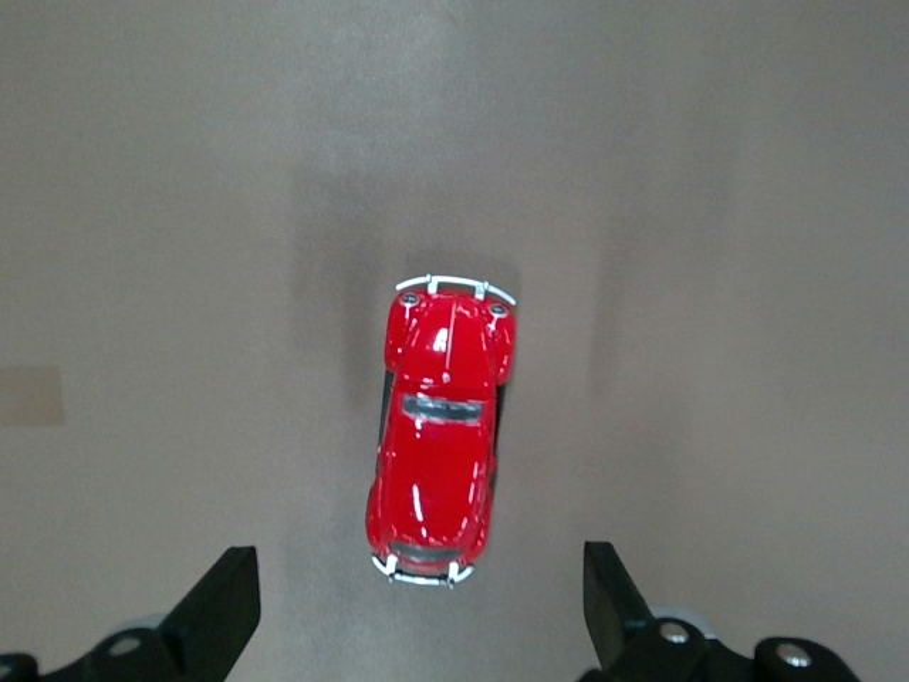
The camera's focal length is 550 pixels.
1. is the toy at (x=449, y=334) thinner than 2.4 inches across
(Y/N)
Y
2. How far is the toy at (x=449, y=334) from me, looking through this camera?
18.4 centimeters
